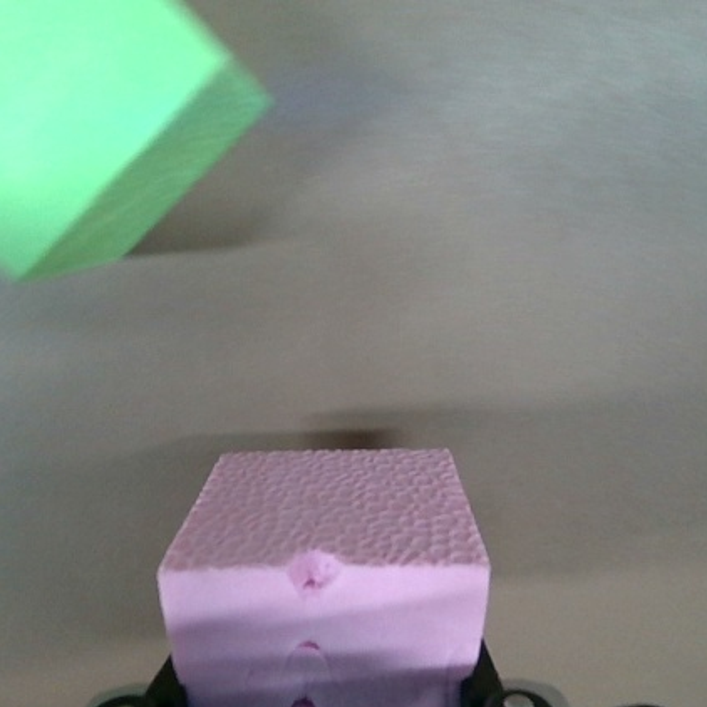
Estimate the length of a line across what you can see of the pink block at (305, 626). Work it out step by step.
Actual span ≈ 5.7 cm
Opposite edges: (167, 628), (483, 625)
Span in pixels = √((483 − 167)² + (628 − 625)²) = 316 px
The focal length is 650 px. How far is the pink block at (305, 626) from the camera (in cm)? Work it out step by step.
Distance = focal length × actual span ÷ span in pixels = 650 × 5.7 ÷ 316 = 11.7 cm
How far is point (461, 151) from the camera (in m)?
0.178
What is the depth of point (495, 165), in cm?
17.9
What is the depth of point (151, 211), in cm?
16.4
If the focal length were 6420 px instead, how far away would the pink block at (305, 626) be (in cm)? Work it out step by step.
Distance = focal length × actual span ÷ span in pixels = 6420 × 5.7 ÷ 316 = 115.8 cm
